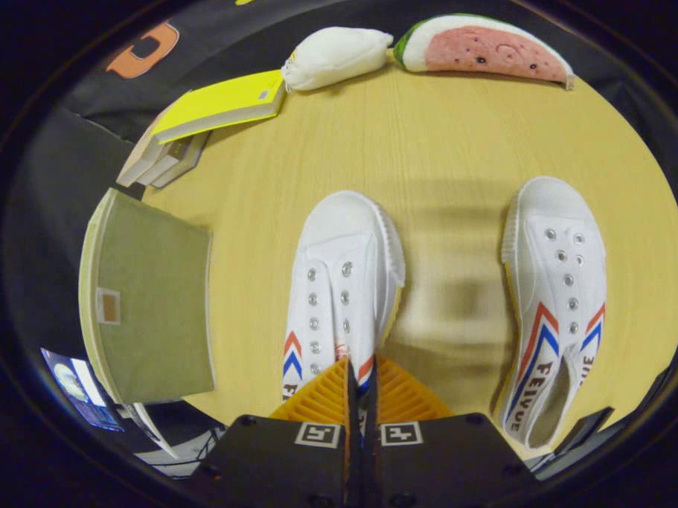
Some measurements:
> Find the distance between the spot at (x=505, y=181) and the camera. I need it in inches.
Roughly 6.9 inches from the viewpoint.
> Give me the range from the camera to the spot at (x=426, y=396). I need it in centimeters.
Maybe 8.8 centimeters.
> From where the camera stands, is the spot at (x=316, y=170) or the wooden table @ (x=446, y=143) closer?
The wooden table @ (x=446, y=143) is nearer.
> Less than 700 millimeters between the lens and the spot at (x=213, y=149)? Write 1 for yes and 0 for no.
1
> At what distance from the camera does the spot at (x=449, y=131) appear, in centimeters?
It's about 21.4 centimeters away.
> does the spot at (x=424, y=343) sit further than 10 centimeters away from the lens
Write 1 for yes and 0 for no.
1
